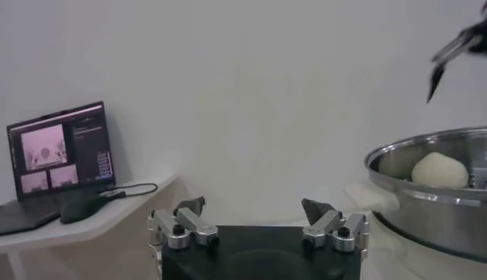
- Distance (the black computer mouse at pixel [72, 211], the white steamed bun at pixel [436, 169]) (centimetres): 64.2
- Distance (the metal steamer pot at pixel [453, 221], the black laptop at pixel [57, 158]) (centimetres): 90.3
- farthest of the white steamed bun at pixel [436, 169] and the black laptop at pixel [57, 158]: black laptop
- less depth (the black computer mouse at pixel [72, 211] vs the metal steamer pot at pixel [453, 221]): metal steamer pot
